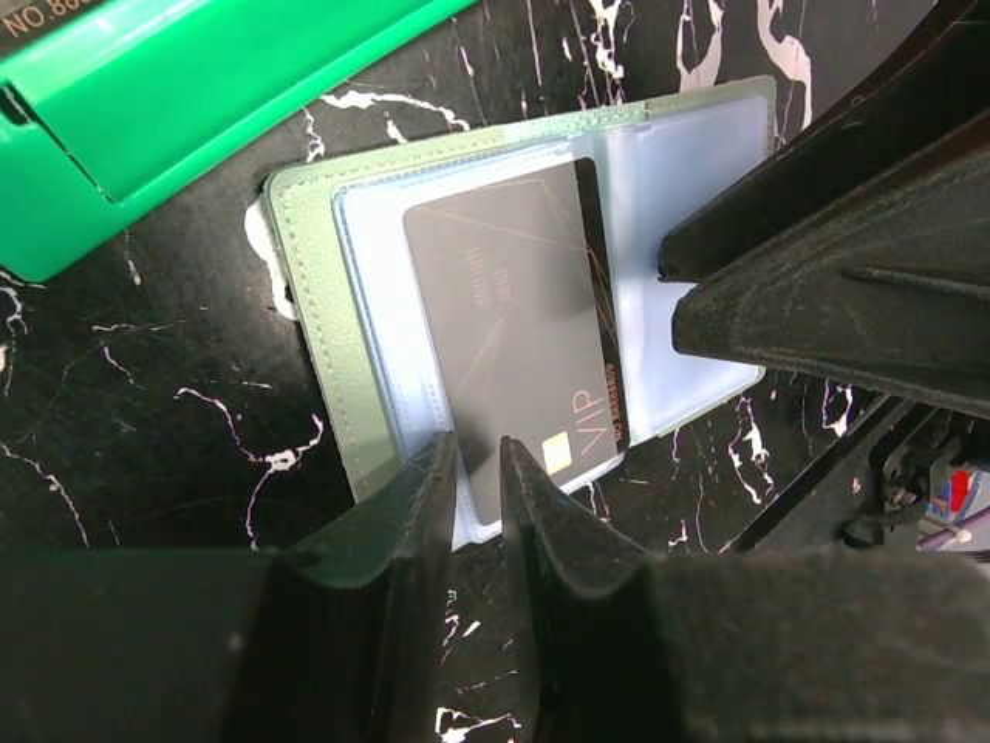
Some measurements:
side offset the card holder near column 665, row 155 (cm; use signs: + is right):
5
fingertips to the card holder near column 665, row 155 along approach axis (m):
0.07
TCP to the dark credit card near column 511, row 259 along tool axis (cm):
3
